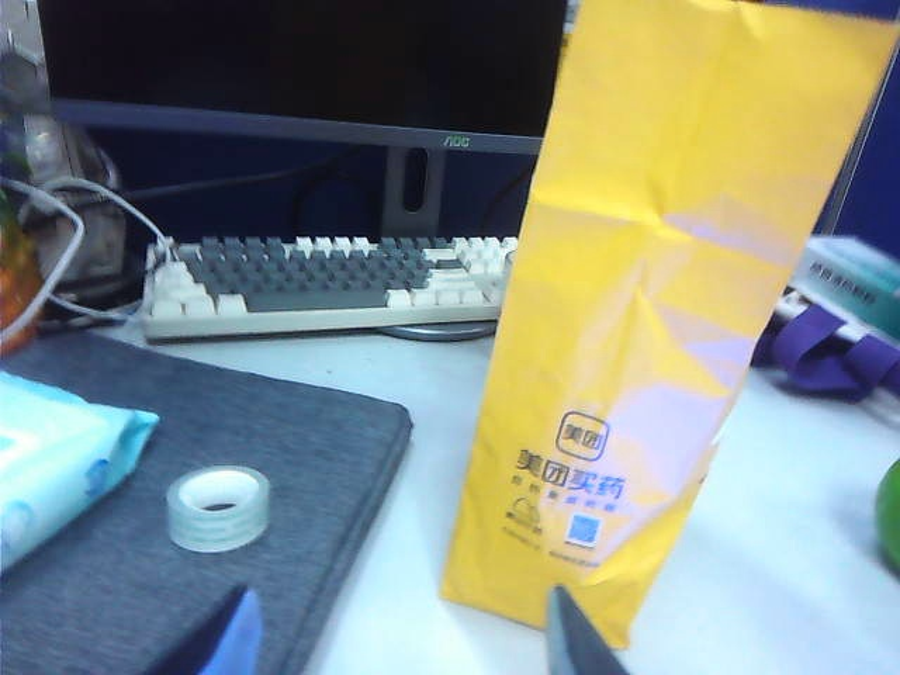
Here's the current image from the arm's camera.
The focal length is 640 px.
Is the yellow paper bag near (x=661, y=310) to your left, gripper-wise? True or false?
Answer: False
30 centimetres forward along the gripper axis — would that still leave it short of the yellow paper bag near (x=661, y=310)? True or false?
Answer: False
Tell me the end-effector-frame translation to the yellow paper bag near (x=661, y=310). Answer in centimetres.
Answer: right: 8.2, down: 2.6, forward: 14.8
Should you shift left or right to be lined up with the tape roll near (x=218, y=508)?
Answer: left
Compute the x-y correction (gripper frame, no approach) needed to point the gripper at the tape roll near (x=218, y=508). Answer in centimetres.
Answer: left: 11.2, down: 14.7
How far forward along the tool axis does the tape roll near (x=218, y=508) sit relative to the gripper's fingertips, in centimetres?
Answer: 17.1
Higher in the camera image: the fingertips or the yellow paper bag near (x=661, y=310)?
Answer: The yellow paper bag near (x=661, y=310)
